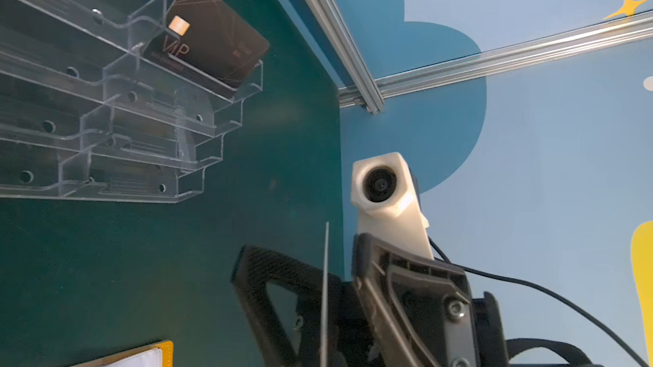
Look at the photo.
What gripper opening do I need for the dark credit card (m)? A rough figure will do. Reply in plain English.
=> I'd put it at 0.05 meters.
Can you tell how far the dark credit card is from the camera (m)? A rough figure will do. Reply in plain English.
=> That's 0.23 meters.
